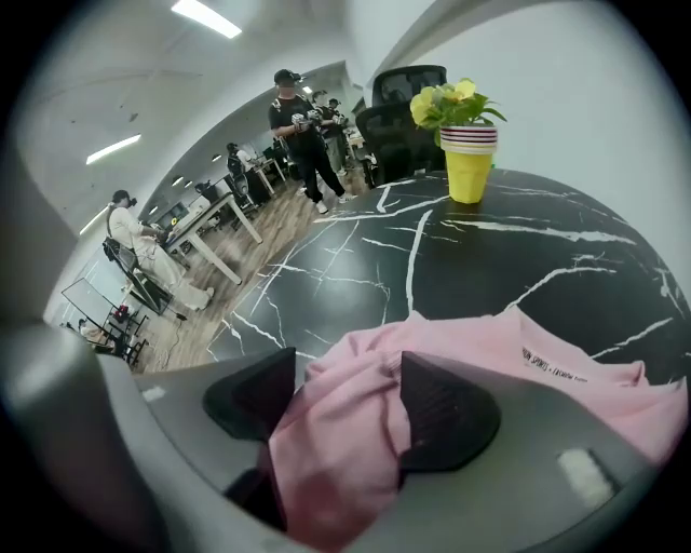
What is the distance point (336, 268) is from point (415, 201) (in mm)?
166

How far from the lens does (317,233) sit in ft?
0.838

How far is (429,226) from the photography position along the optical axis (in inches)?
7.43

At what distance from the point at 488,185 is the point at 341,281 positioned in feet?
0.986

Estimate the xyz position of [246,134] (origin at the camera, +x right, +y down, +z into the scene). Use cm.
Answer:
(-251.9, -333.4, 286.8)

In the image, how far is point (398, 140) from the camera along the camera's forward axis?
619 mm

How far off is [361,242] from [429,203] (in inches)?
4.87

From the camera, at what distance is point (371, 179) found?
1.086 m

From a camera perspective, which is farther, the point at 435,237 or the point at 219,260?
the point at 219,260

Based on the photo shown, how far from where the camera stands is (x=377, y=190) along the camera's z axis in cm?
29.8

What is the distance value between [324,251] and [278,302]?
91mm

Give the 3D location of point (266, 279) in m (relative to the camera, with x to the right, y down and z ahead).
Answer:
(-0.121, 0.012, 0.220)

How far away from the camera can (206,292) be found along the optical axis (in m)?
1.557

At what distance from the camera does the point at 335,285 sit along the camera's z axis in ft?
0.566

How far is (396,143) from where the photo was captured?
2.079 feet

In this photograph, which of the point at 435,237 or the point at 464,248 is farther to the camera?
the point at 435,237

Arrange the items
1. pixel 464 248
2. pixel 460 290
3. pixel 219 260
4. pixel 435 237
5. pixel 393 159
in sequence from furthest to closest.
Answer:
1. pixel 219 260
2. pixel 393 159
3. pixel 435 237
4. pixel 464 248
5. pixel 460 290
